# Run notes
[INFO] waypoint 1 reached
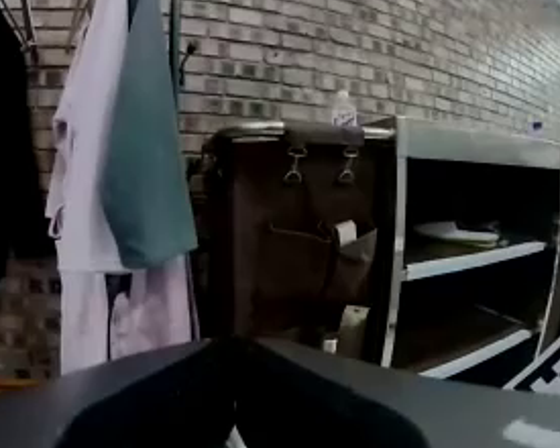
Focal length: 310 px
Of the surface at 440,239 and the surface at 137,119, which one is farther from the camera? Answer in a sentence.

Seen from the camera, of the surface at 137,119 and the surface at 440,239 the further one is the surface at 440,239.

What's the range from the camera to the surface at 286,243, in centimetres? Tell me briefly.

The surface at 286,243 is at a depth of 50.8 cm.

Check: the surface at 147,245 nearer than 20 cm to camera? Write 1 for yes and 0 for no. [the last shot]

0

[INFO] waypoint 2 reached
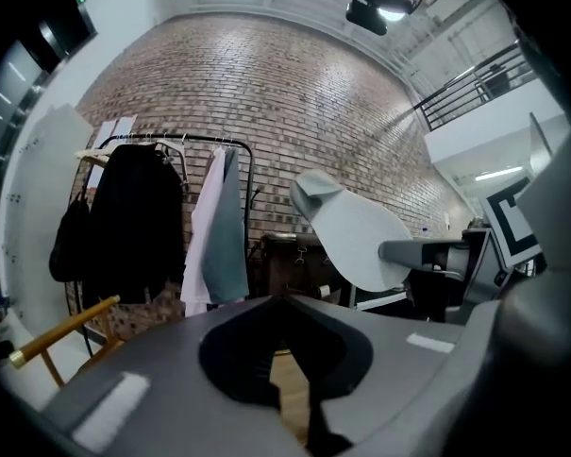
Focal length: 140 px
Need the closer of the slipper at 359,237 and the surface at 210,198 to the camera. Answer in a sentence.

The slipper at 359,237 and the surface at 210,198 differ in depth, and the closer of them is the slipper at 359,237.

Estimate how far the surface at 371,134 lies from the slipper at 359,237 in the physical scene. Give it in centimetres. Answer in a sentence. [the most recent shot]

The vector from the slipper at 359,237 to the surface at 371,134 has a length of 169.9 cm.

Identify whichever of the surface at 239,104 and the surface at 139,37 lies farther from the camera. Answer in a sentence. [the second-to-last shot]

Between the surface at 139,37 and the surface at 239,104, the one that lies farther from the camera is the surface at 239,104.

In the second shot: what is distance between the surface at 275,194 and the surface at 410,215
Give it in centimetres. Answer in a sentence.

Going straight from the surface at 275,194 to the surface at 410,215 covers 157.7 cm.

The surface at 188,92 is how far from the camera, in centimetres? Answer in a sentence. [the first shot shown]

Measured from the camera, the surface at 188,92 is 80.1 cm away.

